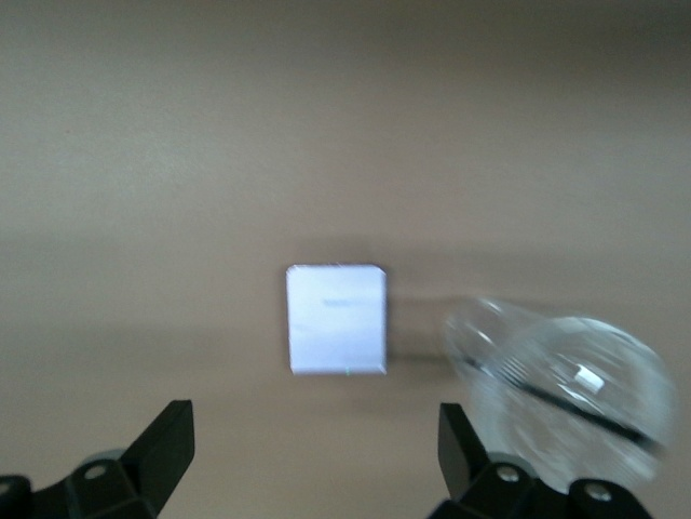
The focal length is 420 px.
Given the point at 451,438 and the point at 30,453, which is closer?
the point at 451,438

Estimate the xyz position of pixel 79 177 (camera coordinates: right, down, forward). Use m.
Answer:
(-0.205, -0.063, 0.315)

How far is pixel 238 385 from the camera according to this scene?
339 mm

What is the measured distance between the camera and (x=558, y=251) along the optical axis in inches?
13.23

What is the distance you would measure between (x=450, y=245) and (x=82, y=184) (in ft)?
0.945

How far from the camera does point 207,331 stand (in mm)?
333

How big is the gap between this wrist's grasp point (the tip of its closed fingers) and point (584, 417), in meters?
0.142

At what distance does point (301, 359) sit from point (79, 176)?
0.221 meters

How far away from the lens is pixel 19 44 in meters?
0.302

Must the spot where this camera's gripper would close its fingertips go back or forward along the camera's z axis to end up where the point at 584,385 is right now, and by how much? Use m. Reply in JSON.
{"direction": "forward", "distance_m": 0.044}

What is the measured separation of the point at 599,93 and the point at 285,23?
0.247 metres

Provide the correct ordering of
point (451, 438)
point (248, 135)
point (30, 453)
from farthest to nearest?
point (30, 453), point (248, 135), point (451, 438)

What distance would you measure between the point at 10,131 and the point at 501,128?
37.1 cm

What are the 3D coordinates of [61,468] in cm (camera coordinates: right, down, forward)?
(-23.7, 17.1, 34.2)

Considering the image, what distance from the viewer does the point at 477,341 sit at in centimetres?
34.2

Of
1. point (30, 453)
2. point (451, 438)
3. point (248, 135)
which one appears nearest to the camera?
point (451, 438)

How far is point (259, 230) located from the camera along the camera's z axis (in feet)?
1.066

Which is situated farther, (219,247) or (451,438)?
(219,247)

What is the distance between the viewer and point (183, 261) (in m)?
0.325

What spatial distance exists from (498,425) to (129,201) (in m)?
0.296

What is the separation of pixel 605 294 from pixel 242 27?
35.4 centimetres

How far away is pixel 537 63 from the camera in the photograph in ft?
1.041

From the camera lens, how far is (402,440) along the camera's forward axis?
35.1cm

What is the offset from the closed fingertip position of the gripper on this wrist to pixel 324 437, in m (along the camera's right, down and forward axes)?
(-0.009, 0.087, 0.184)

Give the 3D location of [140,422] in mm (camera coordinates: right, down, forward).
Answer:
(-170, 132, 340)

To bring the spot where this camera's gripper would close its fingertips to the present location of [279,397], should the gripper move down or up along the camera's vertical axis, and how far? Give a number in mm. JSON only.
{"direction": "down", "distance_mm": 52}
